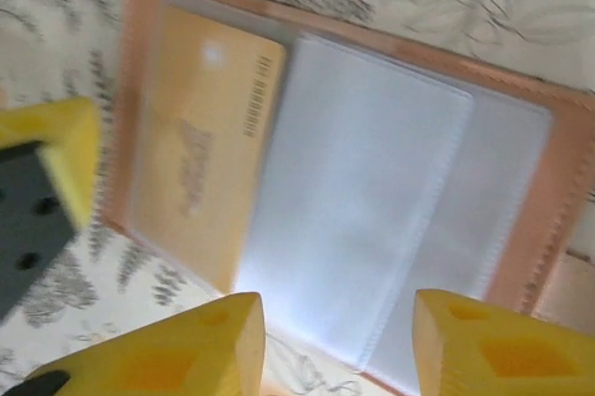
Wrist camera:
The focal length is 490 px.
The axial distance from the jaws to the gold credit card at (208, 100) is 9cm.
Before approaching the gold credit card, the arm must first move 4cm left and 1cm up.
